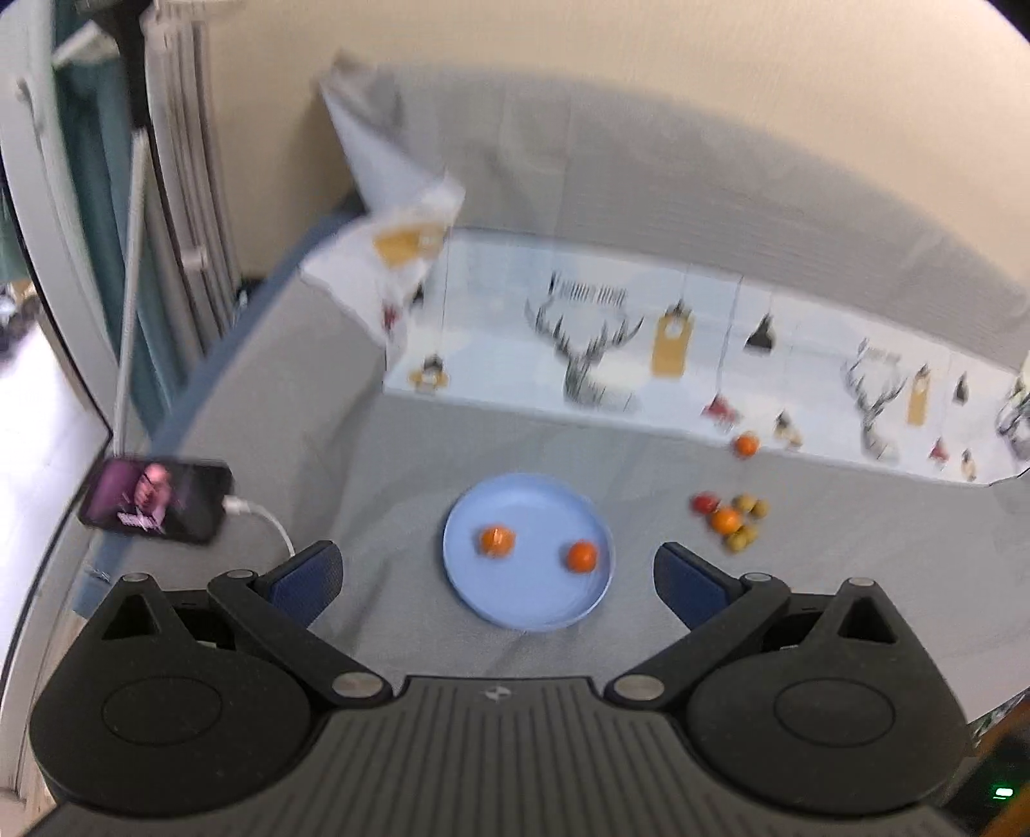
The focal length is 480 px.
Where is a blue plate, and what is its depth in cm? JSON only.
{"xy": [534, 605], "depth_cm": 49.9}
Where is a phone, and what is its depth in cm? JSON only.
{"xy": [159, 499], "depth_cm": 32.7}
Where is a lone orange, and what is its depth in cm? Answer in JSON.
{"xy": [747, 444], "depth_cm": 67.5}
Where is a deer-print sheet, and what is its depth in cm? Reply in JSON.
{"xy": [580, 335], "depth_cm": 77.0}
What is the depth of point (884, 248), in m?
0.61
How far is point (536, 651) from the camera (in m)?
0.47
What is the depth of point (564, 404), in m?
0.71
